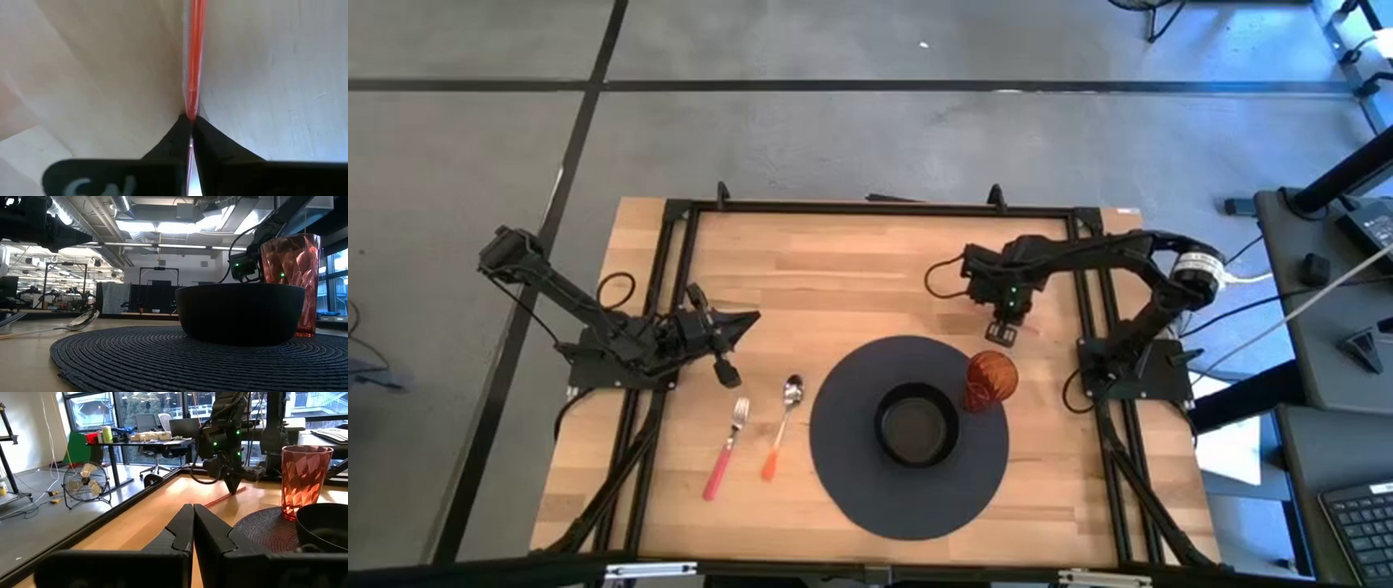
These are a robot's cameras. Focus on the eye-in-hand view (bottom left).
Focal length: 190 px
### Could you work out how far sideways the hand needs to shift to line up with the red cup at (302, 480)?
It's 27.1 cm right.

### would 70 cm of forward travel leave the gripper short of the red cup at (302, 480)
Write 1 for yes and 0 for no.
0

